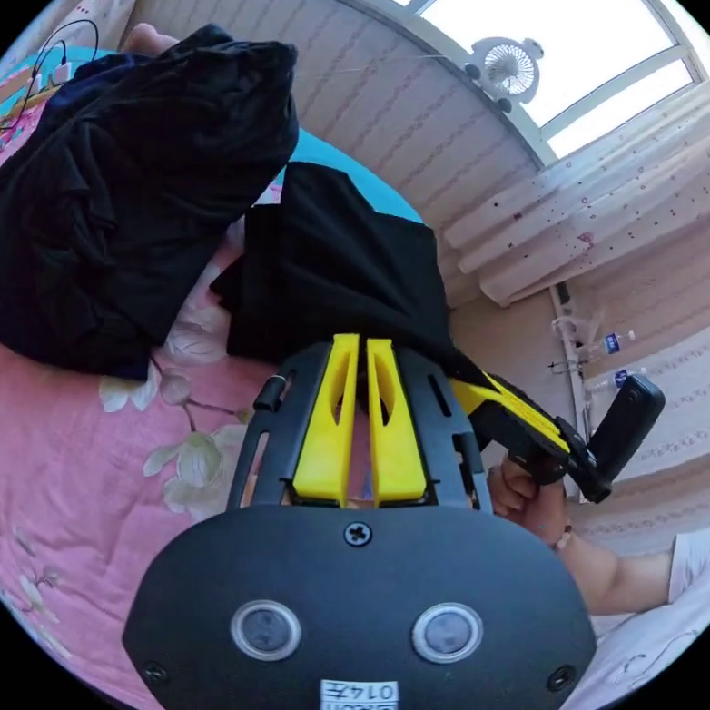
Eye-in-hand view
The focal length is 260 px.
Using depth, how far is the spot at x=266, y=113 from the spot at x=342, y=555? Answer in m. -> Roughly 0.325 m.
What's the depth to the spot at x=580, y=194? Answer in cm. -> Roughly 60.6 cm.
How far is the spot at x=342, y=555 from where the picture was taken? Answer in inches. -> Roughly 1.8 in.
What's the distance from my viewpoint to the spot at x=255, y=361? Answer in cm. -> Roughly 26.5 cm.
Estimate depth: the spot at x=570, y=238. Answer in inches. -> Roughly 29.5 in.
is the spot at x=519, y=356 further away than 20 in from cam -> Yep.
